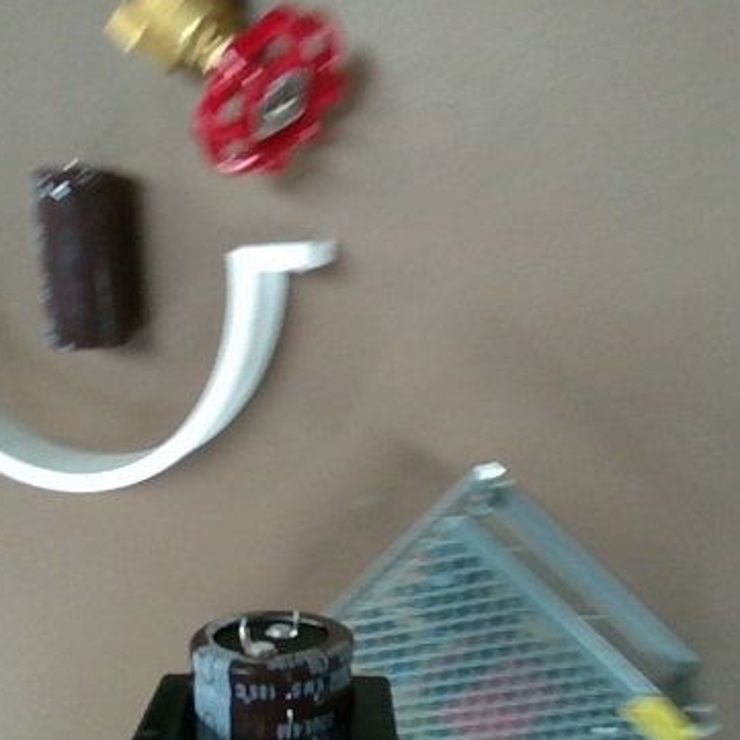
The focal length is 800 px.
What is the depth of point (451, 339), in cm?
26.4
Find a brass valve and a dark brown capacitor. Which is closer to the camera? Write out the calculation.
Brass valve: at (181, 17), depth ≈ 23.9 cm
Dark brown capacitor: at (91, 244), depth ≈ 27.1 cm
Comparison: 23.9 < 27.1
Closer: brass valve
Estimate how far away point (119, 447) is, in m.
0.317
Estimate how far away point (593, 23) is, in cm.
22.6
